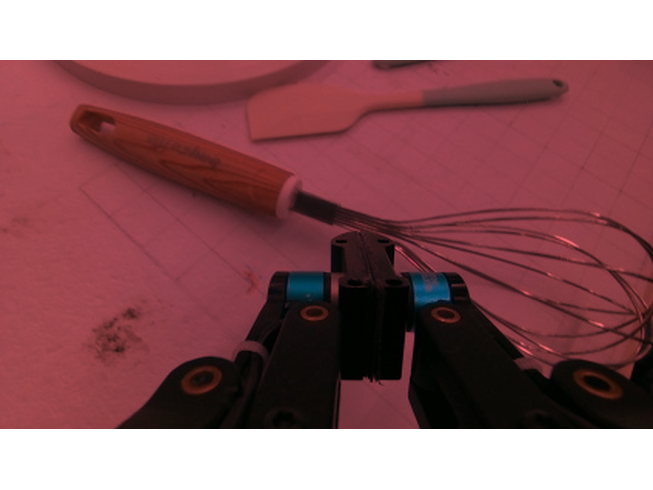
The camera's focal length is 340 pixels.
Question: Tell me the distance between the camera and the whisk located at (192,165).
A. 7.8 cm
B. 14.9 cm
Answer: B

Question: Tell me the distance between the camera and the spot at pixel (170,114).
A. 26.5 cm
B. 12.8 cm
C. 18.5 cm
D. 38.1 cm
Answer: C

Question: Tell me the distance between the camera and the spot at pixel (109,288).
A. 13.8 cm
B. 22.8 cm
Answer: A

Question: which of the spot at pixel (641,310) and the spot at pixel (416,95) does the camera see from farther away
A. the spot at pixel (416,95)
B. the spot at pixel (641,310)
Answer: A

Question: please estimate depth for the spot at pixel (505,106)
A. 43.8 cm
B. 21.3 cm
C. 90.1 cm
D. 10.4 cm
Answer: B

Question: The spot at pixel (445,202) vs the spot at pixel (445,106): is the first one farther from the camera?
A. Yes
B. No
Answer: B

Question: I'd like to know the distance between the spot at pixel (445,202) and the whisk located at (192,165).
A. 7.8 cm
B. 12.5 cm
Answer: B

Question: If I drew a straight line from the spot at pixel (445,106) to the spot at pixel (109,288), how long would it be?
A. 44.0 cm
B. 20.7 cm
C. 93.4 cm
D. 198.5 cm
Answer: B

